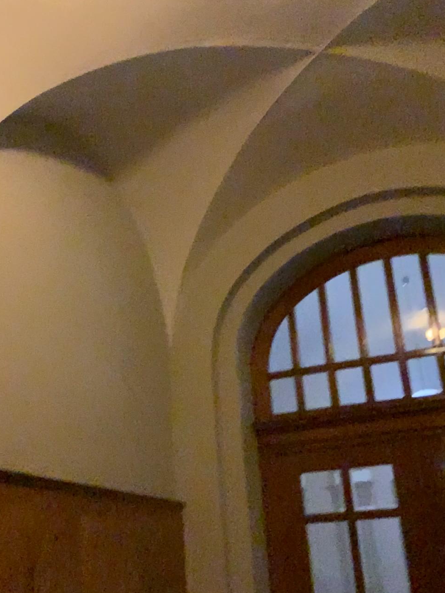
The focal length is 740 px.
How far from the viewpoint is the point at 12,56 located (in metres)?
3.67

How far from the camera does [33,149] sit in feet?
14.6

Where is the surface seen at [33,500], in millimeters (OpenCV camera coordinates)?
(-953, 1029, 3675)

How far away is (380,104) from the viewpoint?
510 centimetres

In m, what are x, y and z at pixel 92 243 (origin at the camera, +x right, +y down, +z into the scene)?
(-0.87, -0.35, 4.94)

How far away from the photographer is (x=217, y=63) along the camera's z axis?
4629 millimetres

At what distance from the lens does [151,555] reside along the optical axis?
4.80 metres

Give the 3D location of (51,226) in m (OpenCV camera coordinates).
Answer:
(-1.03, -0.42, 4.45)

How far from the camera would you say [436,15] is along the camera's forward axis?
14.3 ft

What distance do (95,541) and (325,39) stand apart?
3248 millimetres

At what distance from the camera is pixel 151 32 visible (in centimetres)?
411

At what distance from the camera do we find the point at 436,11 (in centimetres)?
434

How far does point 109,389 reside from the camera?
4.75m
